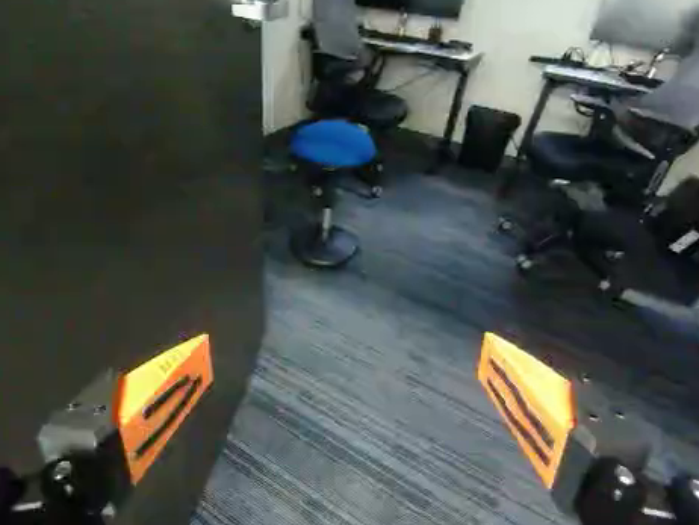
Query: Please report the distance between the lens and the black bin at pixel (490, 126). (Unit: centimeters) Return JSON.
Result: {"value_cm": 260}
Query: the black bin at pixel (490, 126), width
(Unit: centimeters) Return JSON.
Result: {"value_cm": 30}
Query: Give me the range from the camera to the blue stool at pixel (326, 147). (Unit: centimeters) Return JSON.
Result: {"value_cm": 132}
